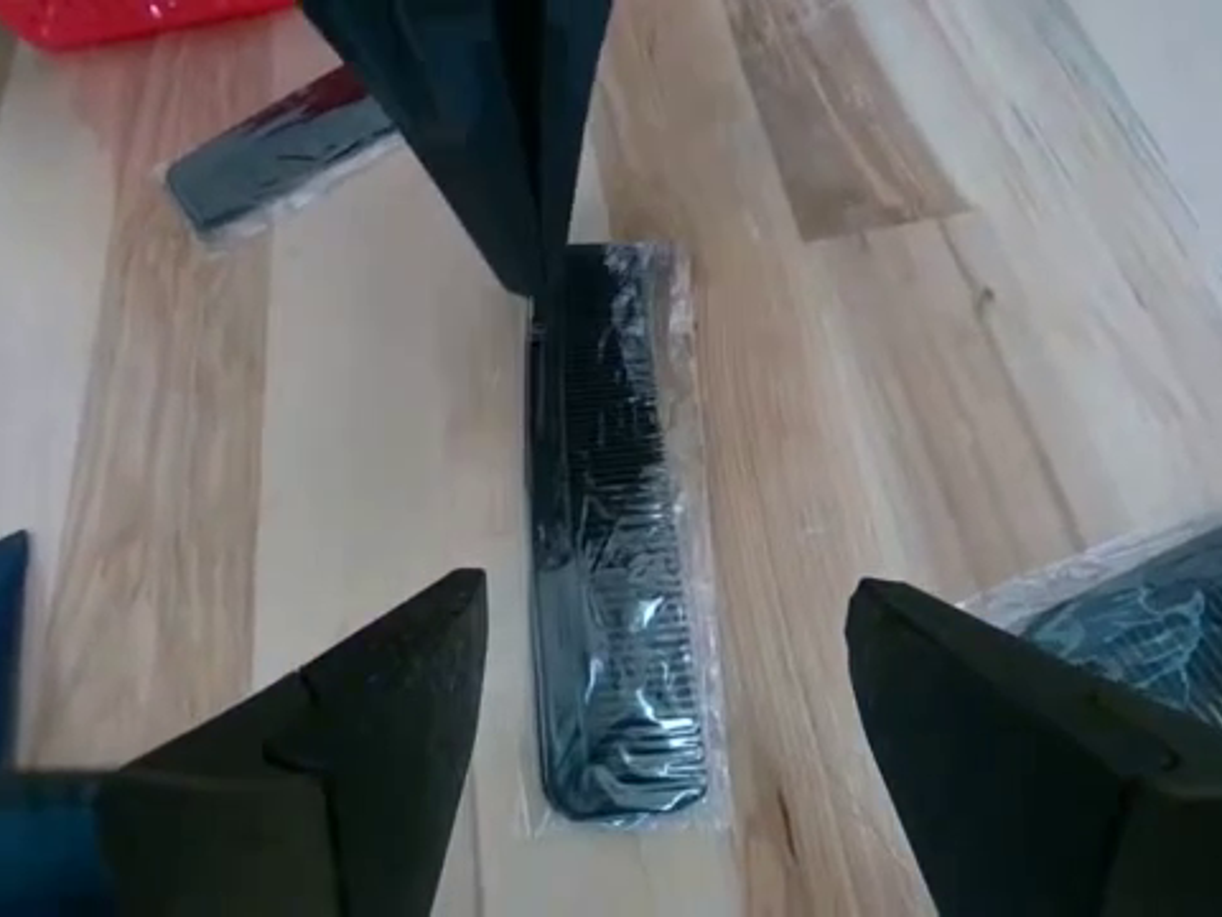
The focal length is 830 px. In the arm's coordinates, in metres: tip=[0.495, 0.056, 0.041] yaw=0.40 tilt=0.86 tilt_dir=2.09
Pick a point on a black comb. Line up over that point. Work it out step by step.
Black comb: at (619, 686)
Going straight down, the gripper lands at: (681, 687)
Error right in the picture ≈ -0.012 m
Error up in the picture ≈ 0.001 m
Picture right, in the arm's axes = (cos(yaw), sin(yaw)) = (cos(0.40), sin(0.40)) = (0.921, 0.389)
Picture up, in the arm's axes = (-sin(yaw), cos(yaw)) = (-0.389, 0.921)
Move = error right × picture right + error up × picture up = -0.012 × (0.921, 0.389) + 0.001 × (-0.389, 0.921) = (-0.011, -0.004) m
Target = tip + move = (0.495, 0.056) + (-0.011, -0.004) = (0.484, 0.052) m
Distance to move = √((-0.011)² + (-0.004)²) = 0.012 m
Lined up already (within 0.02 m)? 0.012 < 0.02, so yes
